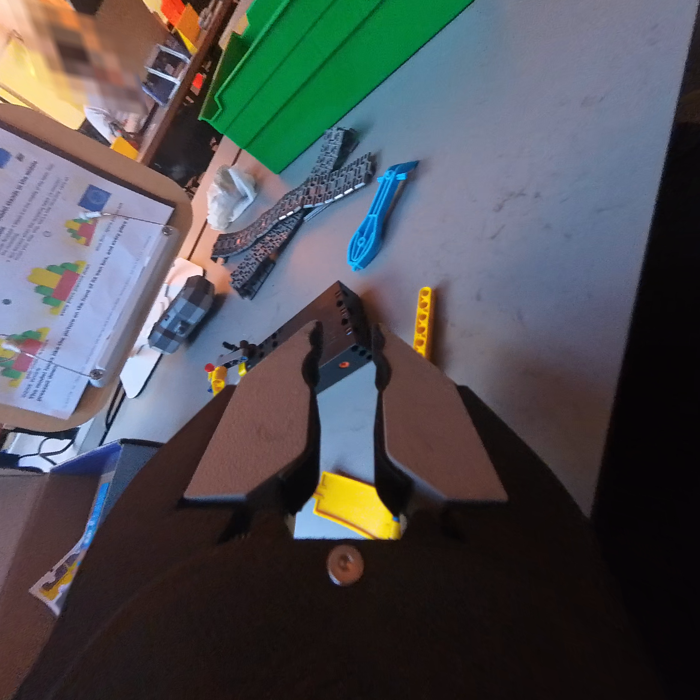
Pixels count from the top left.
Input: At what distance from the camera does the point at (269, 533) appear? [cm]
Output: Around 5.6 centimetres.
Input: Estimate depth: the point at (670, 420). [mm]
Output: 107 millimetres from the camera.
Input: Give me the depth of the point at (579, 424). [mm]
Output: The point at (579, 424) sits about 121 millimetres away.
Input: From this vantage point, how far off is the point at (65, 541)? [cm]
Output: 37.0 centimetres, roughly.
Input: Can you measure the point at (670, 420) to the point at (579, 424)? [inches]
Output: It's about 1.0 inches.
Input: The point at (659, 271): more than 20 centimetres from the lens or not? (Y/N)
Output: N
